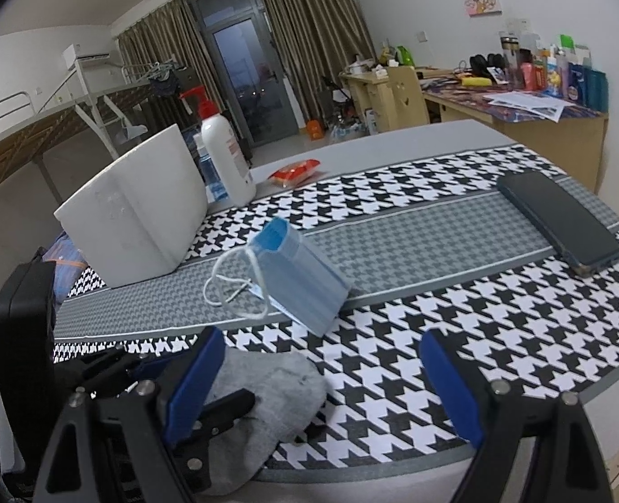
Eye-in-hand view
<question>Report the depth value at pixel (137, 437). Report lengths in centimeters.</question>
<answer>That's 4.9cm.</answer>
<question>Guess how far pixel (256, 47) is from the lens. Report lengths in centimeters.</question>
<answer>297.5cm.</answer>
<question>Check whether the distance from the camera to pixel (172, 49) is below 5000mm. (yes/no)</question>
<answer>yes</answer>
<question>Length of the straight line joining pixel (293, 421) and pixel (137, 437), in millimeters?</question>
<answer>Roughly 105mm.</answer>
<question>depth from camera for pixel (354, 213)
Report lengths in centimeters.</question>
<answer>Approximately 30.5cm.</answer>
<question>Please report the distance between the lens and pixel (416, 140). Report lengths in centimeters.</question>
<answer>Approximately 43.1cm.</answer>
